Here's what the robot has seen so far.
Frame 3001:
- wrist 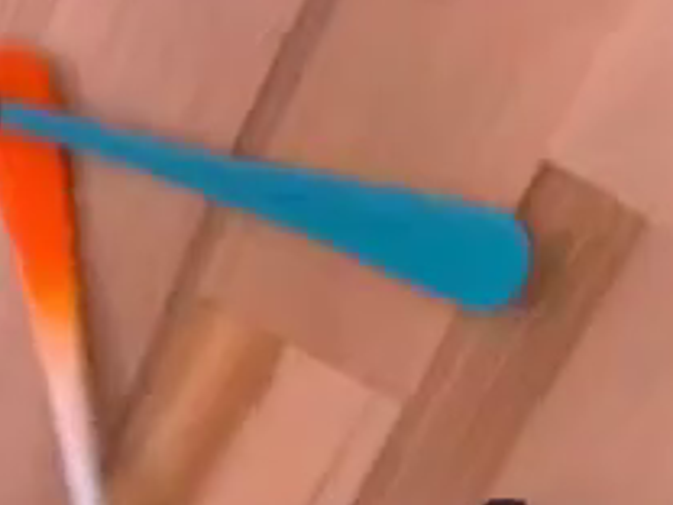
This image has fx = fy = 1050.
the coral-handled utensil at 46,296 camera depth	20.5 cm
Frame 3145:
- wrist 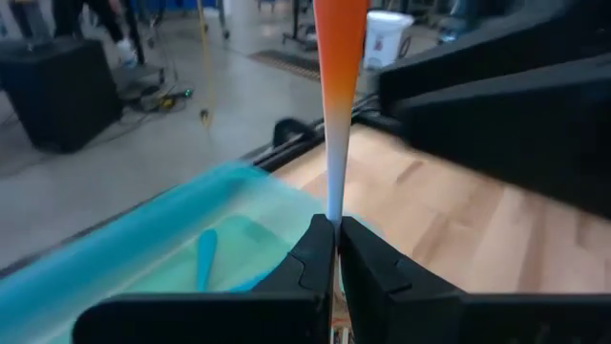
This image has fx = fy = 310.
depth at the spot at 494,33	9.3 cm
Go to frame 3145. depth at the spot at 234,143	219.0 cm
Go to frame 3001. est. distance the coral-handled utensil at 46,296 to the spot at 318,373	5.2 cm
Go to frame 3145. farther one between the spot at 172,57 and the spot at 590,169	the spot at 172,57
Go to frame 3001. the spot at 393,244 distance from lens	18.9 cm
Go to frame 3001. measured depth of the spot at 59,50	20.0 cm
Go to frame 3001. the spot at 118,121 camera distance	19.9 cm
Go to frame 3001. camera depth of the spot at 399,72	18.7 cm
